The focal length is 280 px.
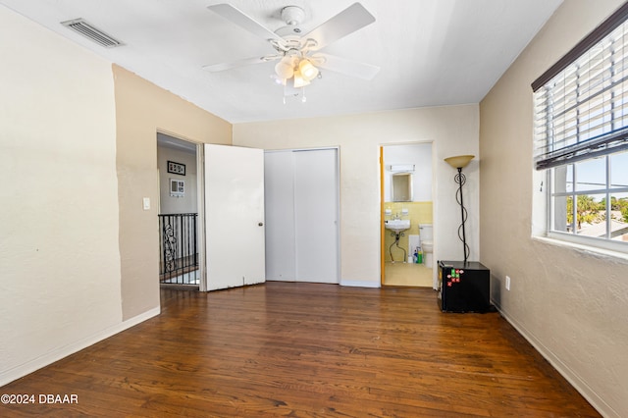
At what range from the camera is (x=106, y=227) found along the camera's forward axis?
7.95 ft

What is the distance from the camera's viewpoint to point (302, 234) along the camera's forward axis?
4.20m

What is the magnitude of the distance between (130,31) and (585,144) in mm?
3148

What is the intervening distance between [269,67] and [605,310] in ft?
9.51

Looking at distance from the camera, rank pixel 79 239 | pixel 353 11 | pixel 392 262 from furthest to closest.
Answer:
pixel 392 262 → pixel 79 239 → pixel 353 11

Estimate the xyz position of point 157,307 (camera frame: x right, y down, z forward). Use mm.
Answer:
(-1663, 1048, 2928)

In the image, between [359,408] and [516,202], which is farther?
[516,202]

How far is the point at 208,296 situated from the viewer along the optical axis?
3.51m

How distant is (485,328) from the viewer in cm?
248

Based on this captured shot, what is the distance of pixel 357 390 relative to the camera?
1.67 meters

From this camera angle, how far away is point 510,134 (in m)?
2.57

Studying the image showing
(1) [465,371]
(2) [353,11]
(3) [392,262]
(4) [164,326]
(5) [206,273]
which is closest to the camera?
(2) [353,11]

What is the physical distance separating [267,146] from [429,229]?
328cm

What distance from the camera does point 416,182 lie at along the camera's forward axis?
5.19 meters

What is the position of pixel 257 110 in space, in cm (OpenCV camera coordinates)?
(-76, -134, 373)

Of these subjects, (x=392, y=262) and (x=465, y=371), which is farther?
(x=392, y=262)

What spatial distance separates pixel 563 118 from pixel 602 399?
1701 millimetres

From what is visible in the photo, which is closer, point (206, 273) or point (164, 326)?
point (164, 326)

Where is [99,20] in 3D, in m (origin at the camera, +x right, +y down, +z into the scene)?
(-1.49, -1.31, 1.91)

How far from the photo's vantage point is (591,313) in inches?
61.0

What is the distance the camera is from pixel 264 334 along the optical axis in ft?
7.99

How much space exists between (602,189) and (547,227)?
0.64 m

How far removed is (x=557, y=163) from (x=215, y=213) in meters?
3.59
